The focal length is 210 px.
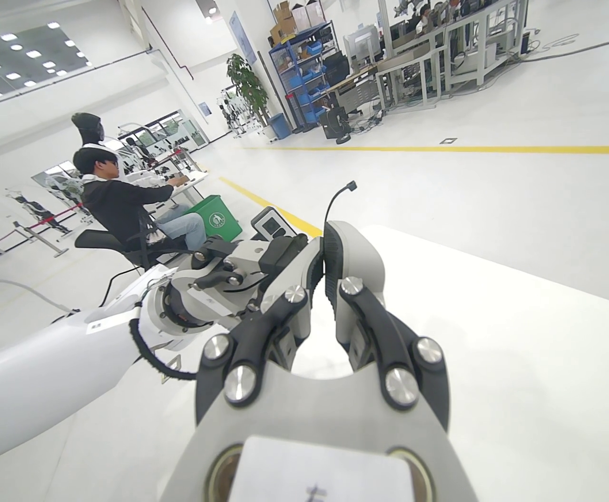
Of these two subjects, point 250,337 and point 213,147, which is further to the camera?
point 213,147

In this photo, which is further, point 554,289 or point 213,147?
point 213,147

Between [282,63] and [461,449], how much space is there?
18.303 feet

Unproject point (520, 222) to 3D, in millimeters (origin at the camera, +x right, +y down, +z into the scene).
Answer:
(1094, -67, 1171)

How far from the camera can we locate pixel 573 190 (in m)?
1.187

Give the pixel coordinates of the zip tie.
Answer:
(328, 209)

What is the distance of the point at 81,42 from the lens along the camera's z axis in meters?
4.553

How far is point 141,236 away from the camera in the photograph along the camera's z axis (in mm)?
1632

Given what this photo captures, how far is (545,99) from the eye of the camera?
201.7cm

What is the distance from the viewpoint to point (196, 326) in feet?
0.728

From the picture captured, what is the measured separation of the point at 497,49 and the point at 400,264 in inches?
169.10

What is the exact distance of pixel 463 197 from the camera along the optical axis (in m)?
1.484

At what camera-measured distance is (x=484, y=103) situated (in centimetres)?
247.4

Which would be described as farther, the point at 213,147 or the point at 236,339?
the point at 213,147

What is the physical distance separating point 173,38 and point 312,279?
7942mm

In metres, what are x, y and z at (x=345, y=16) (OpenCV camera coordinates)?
(0.446, -4.254, 4.136)

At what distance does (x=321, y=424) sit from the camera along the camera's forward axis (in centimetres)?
5.2

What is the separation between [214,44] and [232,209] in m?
5.520
